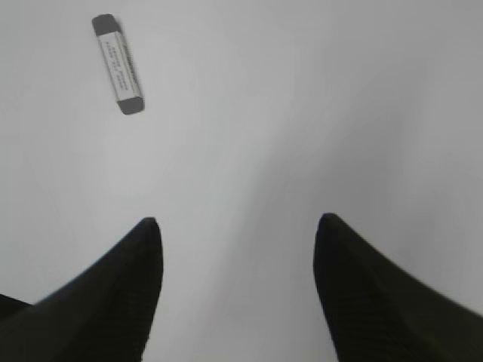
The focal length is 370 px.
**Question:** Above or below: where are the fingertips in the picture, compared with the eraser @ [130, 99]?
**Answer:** In the picture, the fingertips are below the eraser @ [130, 99].

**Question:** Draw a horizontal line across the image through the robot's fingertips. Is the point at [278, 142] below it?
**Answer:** No.

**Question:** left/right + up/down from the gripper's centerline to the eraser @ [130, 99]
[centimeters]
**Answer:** The move is 7.1 centimeters to the left and 1.1 centimeters up.

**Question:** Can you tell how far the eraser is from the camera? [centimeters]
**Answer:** That's 25.1 centimeters.

